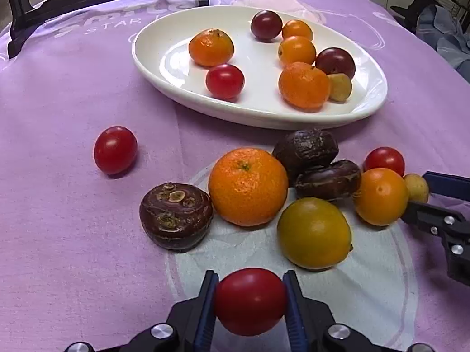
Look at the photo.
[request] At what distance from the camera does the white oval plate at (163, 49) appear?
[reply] 0.248m
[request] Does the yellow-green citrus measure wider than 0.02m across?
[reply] Yes
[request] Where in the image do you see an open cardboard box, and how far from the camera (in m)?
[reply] I can't see the open cardboard box here.
